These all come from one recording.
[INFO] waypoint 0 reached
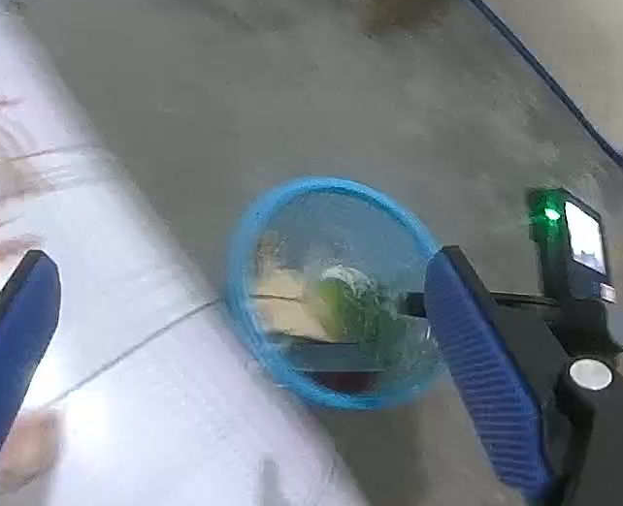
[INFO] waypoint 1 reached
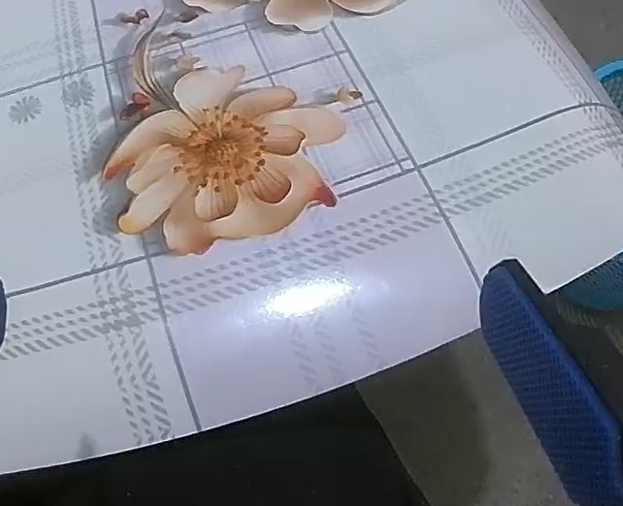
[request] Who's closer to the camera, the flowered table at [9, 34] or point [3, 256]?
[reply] point [3, 256]
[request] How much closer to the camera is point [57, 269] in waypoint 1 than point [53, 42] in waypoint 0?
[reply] 62.4 cm
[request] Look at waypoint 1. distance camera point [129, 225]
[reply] 20.5 cm
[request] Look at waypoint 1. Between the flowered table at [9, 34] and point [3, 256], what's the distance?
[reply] 12.1 cm
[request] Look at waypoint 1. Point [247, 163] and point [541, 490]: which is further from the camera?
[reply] point [541, 490]
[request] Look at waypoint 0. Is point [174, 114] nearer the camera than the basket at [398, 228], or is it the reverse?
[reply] the basket at [398, 228]
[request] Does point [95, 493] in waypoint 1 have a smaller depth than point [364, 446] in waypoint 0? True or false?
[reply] true
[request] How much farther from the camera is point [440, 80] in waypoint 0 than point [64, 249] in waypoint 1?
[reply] 97.7 cm
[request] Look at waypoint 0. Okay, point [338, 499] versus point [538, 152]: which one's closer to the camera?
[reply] point [338, 499]
